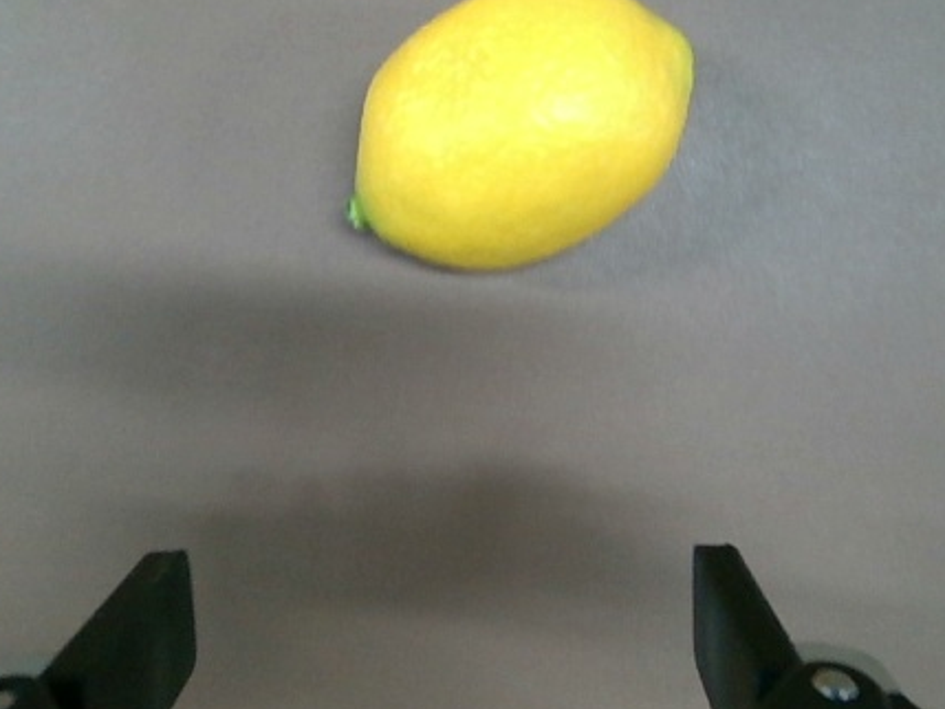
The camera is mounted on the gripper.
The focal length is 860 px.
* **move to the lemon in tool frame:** 0.7 inches right, 3.4 inches up and 1.0 inches forward
